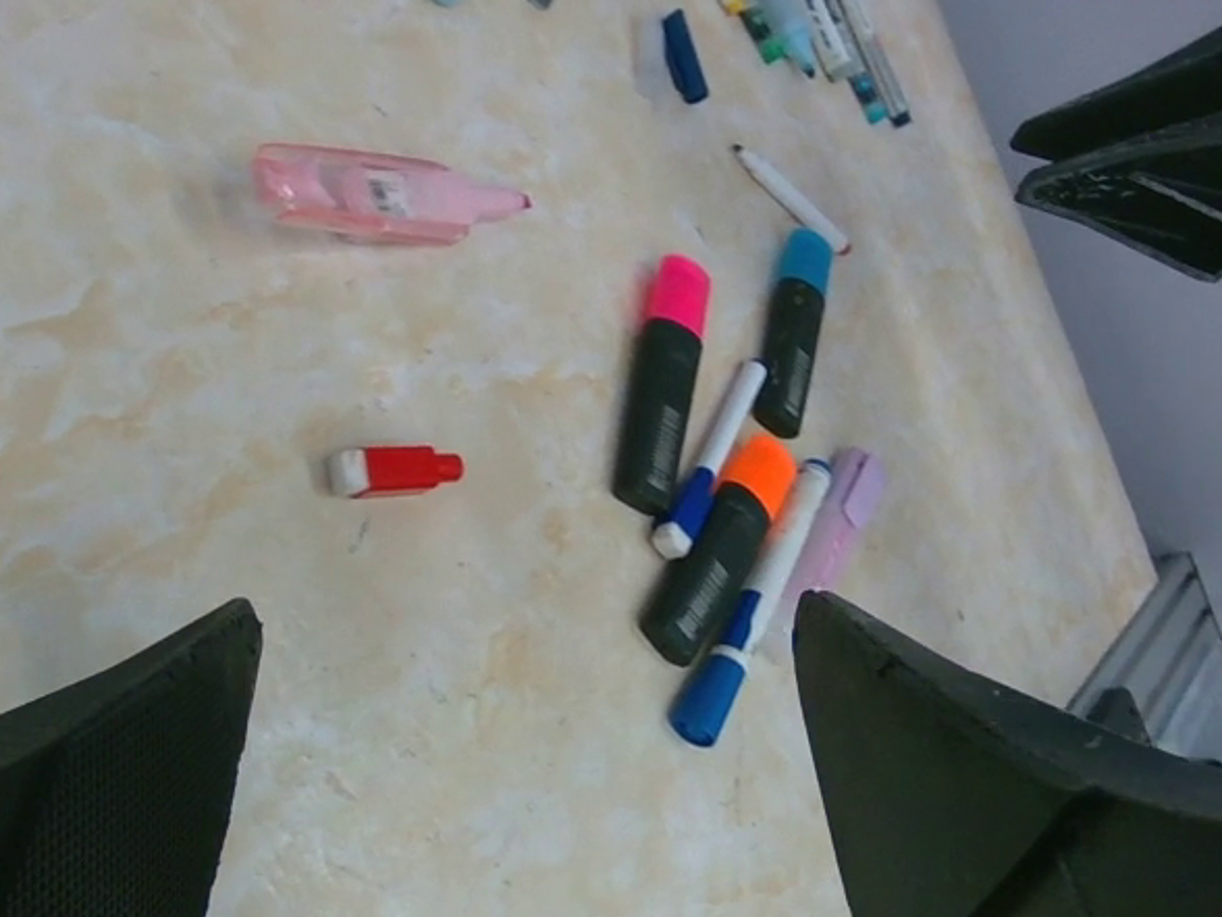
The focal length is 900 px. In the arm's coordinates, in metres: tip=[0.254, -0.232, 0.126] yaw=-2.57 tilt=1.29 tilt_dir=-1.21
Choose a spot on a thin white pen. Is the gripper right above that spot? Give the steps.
Thin white pen: pixel (765, 175)
Spot straight below the gripper: (275, 692)
Error right in the image: about 0.209 m
Error up in the image: about 0.260 m
Image right, in the arm's axes = (cos(yaw), sin(yaw)) = (cos(-2.57), sin(-2.57)) = (-0.841, -0.541)
Image up, in the arm's axes = (-sin(yaw), cos(yaw)) = (0.541, -0.841)
Move = error right * image right + error up * image up = 0.209 * (-0.841, -0.541) + 0.260 * (0.541, -0.841) = (-0.035, -0.332) m
Goal = tip + move = (0.254, -0.232) + (-0.035, -0.332) = (0.219, -0.564) m
Distance to move = sqrt((-0.035)^2 + (-0.332)^2) = 0.334 m
Lined up (within 0.02 m)? 0.334 >= 0.02, so no
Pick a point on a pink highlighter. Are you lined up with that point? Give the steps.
Pink highlighter: pixel (366, 196)
Spot straight below the gripper: (275, 692)
Error right in the image: about 0.002 m
Error up in the image: about 0.142 m
Image right, in the arm's axes = (cos(yaw), sin(yaw)) = (cos(-2.57), sin(-2.57)) = (-0.841, -0.541)
Image up, in the arm's axes = (-sin(yaw), cos(yaw)) = (0.541, -0.841)
Move = error right * image right + error up * image up = 0.002 * (-0.841, -0.541) + 0.142 * (0.541, -0.841) = (0.075, -0.121) m
Goal = tip + move = (0.254, -0.232) + (0.075, -0.121) = (0.329, -0.353) m
Distance to move = sqrt(0.075^2 + (-0.121)^2) = 0.142 m
Lined up (within 0.02 m)? 0.142 >= 0.02, so no
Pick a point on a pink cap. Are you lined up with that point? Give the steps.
Pink cap: pixel (680, 285)
Spot straight below the gripper: (275, 692)
Error right in the image: about 0.138 m
Error up in the image: about 0.166 m
Image right, in the arm's axes = (cos(yaw), sin(yaw)) = (cos(-2.57), sin(-2.57)) = (-0.841, -0.541)
Image up, in the arm's axes = (-sin(yaw), cos(yaw)) = (0.541, -0.841)
Move = error right * image right + error up * image up = 0.138 * (-0.841, -0.541) + 0.166 * (0.541, -0.841) = (-0.026, -0.214) m
Goal = tip + move = (0.254, -0.232) + (-0.026, -0.214) = (0.228, -0.446) m
Distance to move = sqrt((-0.026)^2 + (-0.214)^2) = 0.216 m
Lined up (within 0.02 m)? 0.216 >= 0.02, so no
